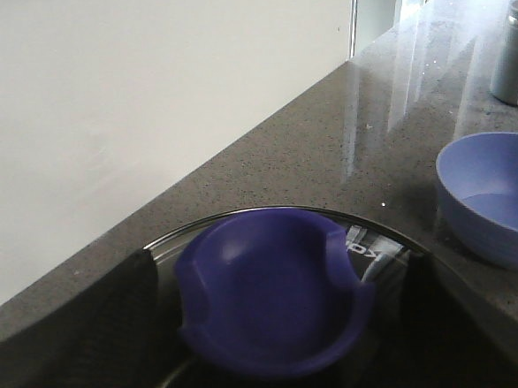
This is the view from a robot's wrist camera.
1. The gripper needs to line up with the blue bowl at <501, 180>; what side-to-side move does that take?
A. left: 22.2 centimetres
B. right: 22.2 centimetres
B
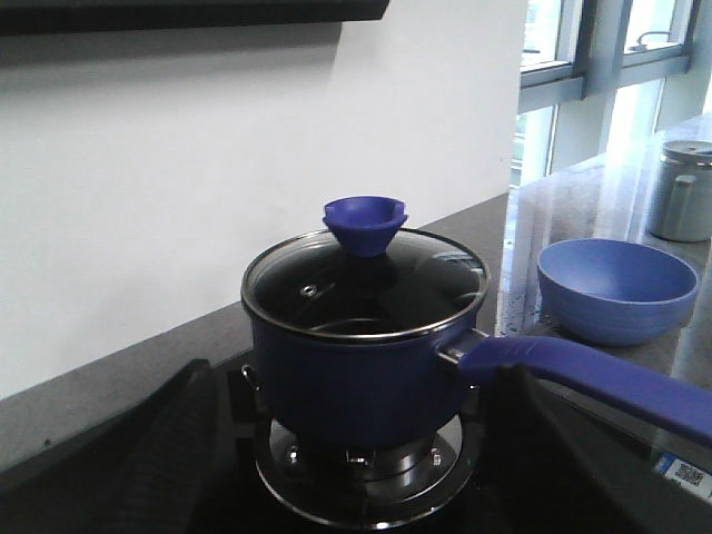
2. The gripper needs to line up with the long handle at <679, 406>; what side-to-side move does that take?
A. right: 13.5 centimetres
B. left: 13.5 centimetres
A
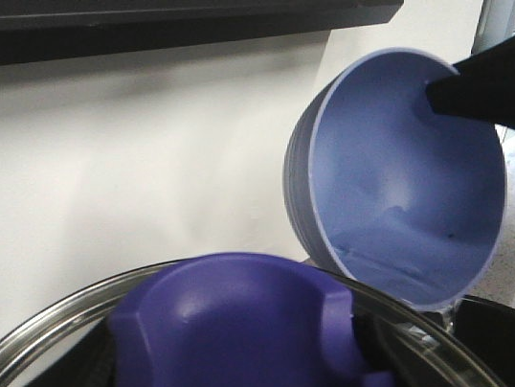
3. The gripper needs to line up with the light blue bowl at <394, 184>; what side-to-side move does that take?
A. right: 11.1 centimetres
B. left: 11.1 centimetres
A
